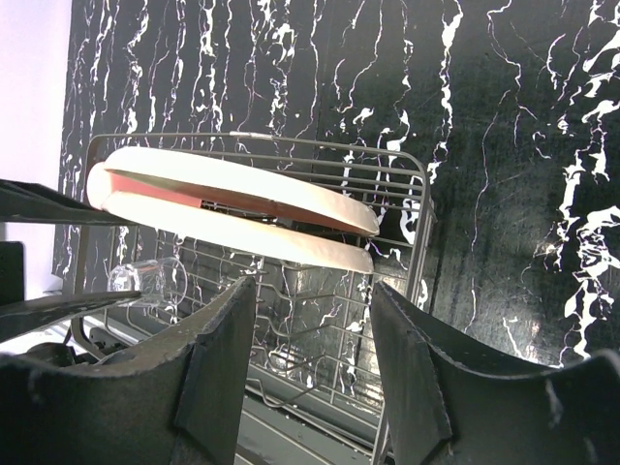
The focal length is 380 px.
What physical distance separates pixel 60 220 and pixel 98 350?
42.0cm

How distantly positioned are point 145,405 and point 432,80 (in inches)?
13.68

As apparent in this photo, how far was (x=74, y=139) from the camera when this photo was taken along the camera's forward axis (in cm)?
69.4

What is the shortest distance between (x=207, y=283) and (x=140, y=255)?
154mm

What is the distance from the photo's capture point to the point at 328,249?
0.233m

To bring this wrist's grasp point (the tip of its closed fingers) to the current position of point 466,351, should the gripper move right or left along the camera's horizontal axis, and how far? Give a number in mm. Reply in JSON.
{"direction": "right", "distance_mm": 33}

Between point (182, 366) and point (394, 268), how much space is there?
29.8 centimetres

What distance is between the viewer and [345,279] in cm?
38.2

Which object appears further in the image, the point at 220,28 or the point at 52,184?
the point at 52,184

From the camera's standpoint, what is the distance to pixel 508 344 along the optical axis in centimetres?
30.0

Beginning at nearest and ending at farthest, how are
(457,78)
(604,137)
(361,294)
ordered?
(604,137)
(457,78)
(361,294)

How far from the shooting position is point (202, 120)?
500mm

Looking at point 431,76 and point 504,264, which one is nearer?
point 504,264

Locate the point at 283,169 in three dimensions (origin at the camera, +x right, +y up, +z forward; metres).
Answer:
(-0.034, 0.076, 0.426)

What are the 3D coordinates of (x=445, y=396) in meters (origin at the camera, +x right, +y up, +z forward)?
(0.021, -0.026, 0.061)

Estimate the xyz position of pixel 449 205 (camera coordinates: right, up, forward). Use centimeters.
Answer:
(11.6, 2.7, 32.6)

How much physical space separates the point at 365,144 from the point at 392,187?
52mm

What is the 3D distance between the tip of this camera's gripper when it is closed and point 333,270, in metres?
0.241

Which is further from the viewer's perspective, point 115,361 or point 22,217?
point 22,217

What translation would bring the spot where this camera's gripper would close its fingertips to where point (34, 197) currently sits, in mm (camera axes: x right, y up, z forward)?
(-155, 42, 62)

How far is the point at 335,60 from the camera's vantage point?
0.389 meters

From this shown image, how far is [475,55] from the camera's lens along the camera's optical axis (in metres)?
0.315

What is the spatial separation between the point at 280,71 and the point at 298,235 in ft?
0.926

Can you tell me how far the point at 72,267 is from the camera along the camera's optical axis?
0.698 meters

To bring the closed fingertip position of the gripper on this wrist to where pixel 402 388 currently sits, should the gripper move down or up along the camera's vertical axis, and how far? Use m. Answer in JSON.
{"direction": "down", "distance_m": 0.018}

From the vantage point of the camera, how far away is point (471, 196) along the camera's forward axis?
31.6 centimetres

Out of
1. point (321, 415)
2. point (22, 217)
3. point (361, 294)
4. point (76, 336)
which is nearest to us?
point (22, 217)
